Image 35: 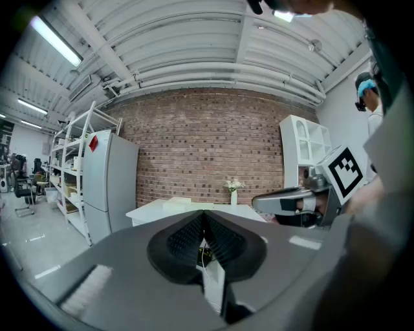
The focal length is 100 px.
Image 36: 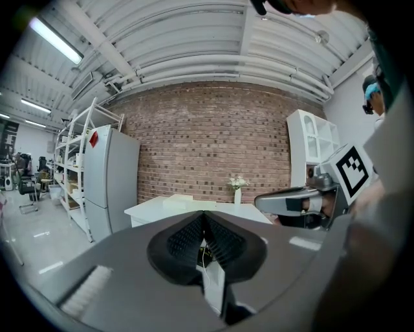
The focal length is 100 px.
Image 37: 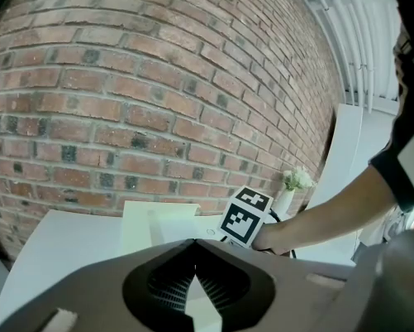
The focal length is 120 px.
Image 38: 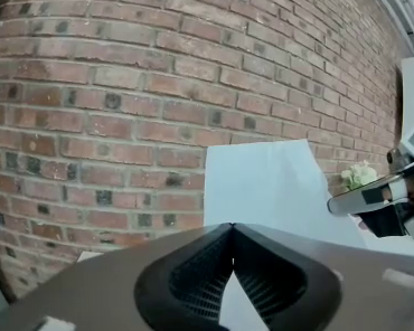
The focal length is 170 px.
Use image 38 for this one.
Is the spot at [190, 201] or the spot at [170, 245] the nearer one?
The spot at [170, 245] is nearer.

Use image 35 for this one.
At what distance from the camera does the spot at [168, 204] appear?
That's 3.1 ft.

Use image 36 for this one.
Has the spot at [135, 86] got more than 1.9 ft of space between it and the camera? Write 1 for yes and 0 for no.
1

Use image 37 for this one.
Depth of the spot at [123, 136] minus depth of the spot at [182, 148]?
About -0.3 ft.

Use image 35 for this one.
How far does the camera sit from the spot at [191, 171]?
Estimated at 4.2 ft.

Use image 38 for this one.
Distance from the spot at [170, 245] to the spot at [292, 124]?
Estimated: 1.8 ft.

